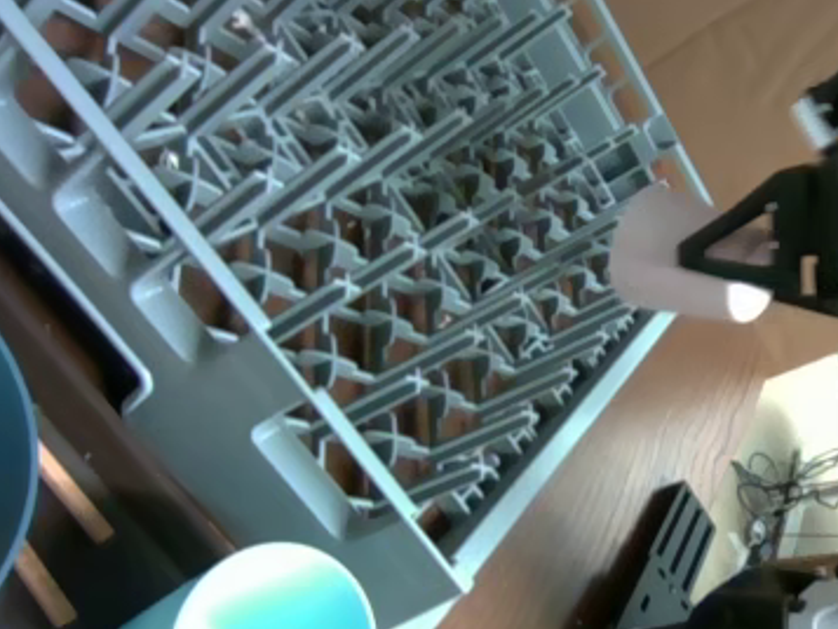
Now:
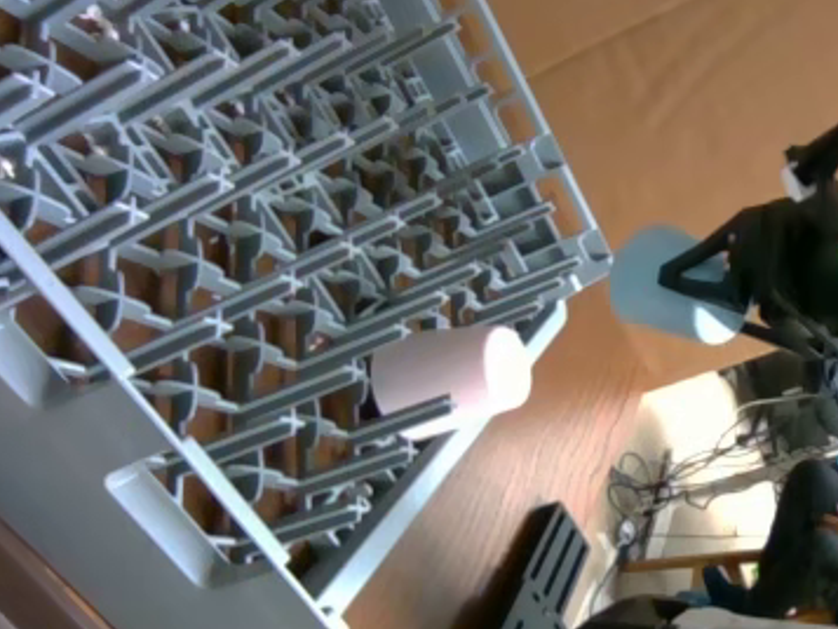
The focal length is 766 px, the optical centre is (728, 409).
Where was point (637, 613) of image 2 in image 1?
[761, 585]
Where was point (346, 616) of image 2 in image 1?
[477, 579]
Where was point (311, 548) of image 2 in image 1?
[443, 514]
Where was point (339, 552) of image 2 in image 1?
[469, 519]
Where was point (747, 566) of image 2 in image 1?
out of view
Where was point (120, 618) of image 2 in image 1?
hidden
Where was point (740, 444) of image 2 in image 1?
out of view
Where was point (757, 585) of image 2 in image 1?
out of view
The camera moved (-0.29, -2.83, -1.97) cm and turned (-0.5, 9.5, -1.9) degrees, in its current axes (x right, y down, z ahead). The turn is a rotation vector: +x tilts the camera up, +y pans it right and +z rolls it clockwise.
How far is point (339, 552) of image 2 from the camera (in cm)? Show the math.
Same point in image 1: (469, 519)
Lens distortion: small
Corrected for the turn = (469, 519) rotated by (0.5, -9.5, 1.9) degrees = (314, 509)
Shift in y = 509 - 552 = -43 px
Pixels from centre = 509 - 409 = 100 px
Depth = (focal length * move down - pixels from centre * move ahead) / shift = (766 * (-2.83) - 100 * (-1.97)) / (-43) = (-2167.78 - (-197)) / (-43) = -1970.78 / (-43) = 45.8 cm
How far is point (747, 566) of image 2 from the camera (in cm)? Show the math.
Same point in image 1: out of view, so can't triangulate
Depth by eye ≈ 246.6 cm
